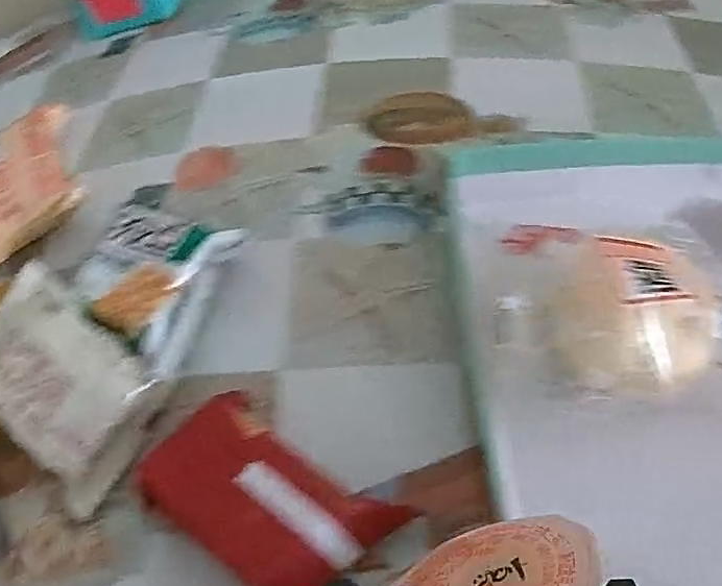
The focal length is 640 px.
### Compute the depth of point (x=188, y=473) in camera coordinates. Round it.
19 centimetres

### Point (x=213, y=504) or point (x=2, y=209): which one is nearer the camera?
point (x=213, y=504)

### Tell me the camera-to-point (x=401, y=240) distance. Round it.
26 centimetres

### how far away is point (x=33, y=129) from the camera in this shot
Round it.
30 centimetres

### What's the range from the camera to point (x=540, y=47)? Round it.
32 centimetres

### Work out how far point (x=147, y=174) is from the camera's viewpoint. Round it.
30 centimetres

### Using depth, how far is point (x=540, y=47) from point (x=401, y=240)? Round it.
15 centimetres

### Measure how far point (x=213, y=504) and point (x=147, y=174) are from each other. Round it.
19 centimetres

